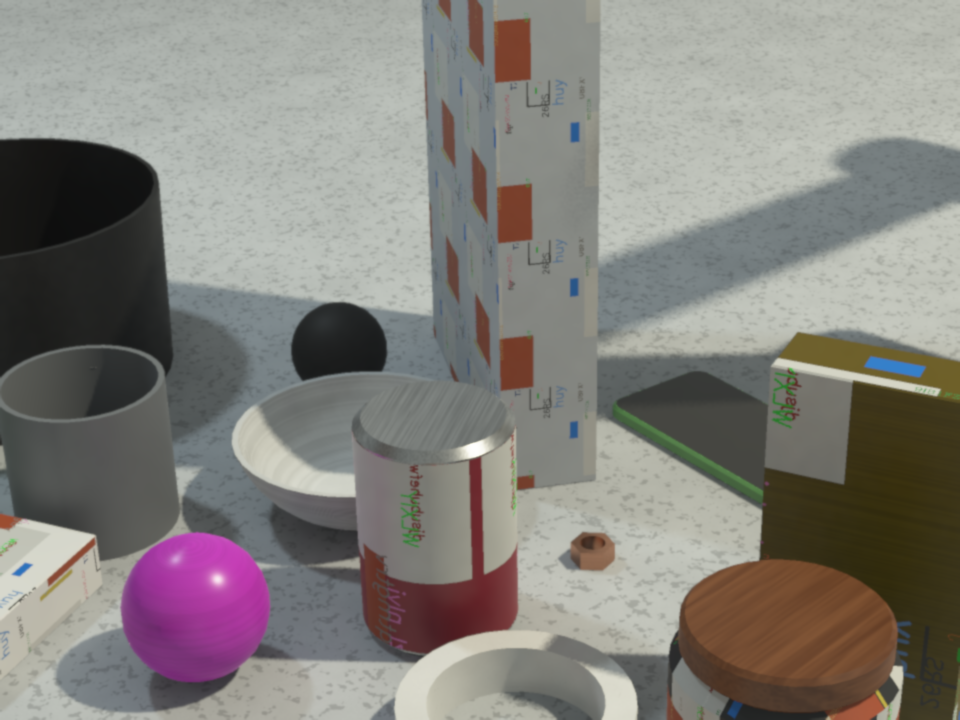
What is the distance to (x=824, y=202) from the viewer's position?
51.30 inches

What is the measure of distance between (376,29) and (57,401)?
0.882 metres

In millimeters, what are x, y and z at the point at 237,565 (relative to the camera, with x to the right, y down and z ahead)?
(-107, 91, 779)

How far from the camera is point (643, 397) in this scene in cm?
101.8

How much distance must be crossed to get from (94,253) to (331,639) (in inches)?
11.16

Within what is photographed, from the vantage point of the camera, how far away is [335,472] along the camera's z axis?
3.140 ft

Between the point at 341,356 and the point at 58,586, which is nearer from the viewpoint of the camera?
the point at 58,586

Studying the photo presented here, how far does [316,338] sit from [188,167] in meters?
0.434

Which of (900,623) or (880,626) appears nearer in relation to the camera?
(880,626)

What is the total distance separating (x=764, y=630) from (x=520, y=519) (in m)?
0.292

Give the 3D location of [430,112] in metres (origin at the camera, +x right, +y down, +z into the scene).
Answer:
(-0.029, -0.145, 1.032)

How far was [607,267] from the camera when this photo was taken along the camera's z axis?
3.954 feet

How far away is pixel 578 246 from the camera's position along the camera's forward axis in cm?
88.7

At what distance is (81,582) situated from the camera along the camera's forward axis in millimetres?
853

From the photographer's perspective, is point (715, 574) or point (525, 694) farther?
point (525, 694)

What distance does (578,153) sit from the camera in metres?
0.865

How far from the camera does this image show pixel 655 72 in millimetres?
1592
